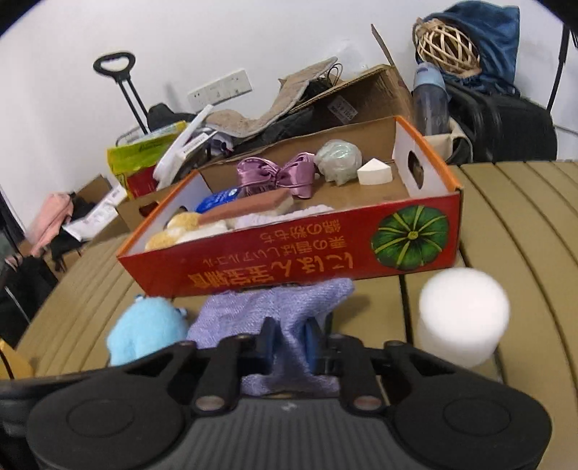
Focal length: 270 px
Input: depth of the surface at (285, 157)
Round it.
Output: 36 centimeters
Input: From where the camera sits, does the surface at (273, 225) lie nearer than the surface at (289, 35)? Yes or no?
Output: Yes
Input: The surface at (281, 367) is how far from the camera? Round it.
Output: 13 centimeters
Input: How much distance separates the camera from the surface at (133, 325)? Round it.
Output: 20 centimeters
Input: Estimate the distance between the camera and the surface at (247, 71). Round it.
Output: 74 centimeters
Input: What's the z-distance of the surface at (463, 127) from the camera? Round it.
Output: 33 centimeters
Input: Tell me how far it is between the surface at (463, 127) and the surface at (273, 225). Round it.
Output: 39 centimeters
